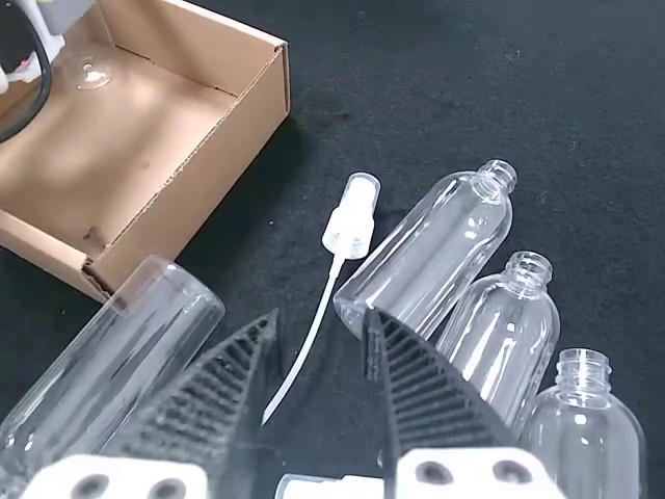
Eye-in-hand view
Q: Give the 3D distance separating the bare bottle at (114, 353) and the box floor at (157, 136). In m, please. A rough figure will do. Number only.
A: 0.14
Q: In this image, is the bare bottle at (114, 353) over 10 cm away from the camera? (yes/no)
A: yes
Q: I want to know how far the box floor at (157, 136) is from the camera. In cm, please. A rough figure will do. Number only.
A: 26
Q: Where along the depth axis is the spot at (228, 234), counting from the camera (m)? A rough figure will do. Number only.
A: 0.24
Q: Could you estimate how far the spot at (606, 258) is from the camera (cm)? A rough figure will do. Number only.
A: 23
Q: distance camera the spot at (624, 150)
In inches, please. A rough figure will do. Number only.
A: 10
